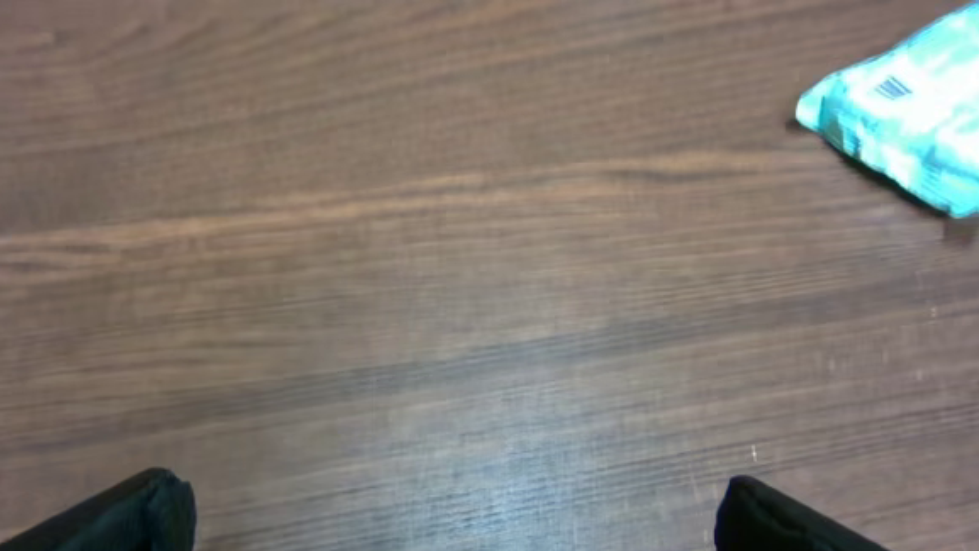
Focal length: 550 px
Must the jaws be moved left so they line up with the green packet? Yes or no? no
Looking through the gripper camera, what's the vertical distance between the gripper's aim line and the green packet? Answer in a sentence. Shift 4.8 centimeters up to line up.
Is the green packet still farther away than 7 centimeters along the line the tool tip is pointing? Yes or no? yes
